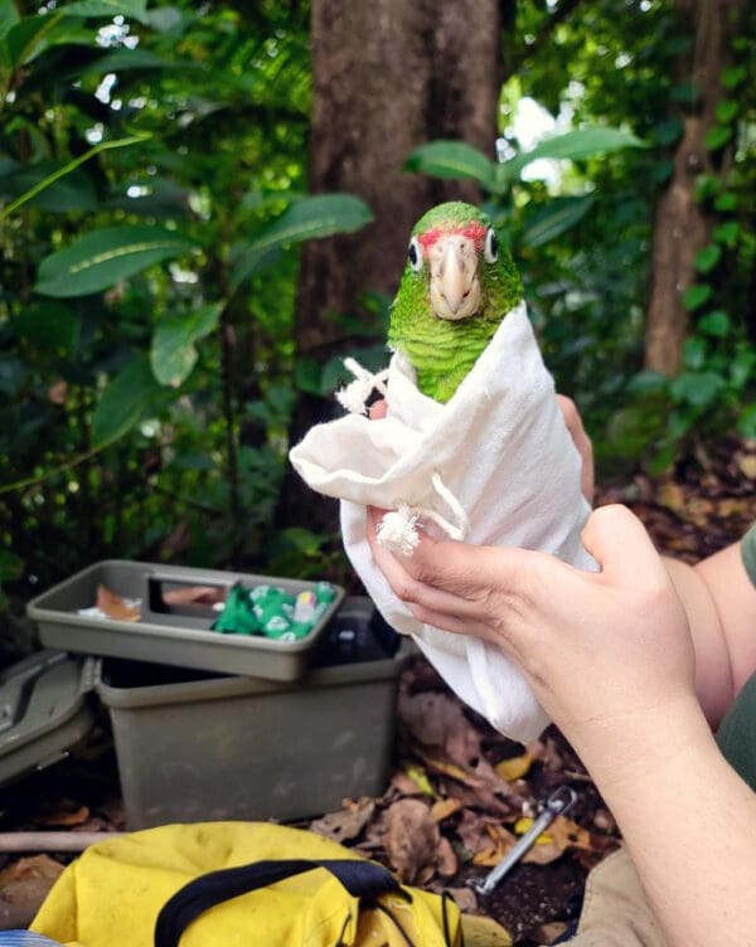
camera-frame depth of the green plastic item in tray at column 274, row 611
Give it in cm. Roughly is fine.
Around 124 centimetres.
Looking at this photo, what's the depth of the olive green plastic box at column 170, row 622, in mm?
That's 1244 millimetres.
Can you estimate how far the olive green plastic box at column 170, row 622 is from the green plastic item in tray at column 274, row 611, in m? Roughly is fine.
About 0.11 metres.
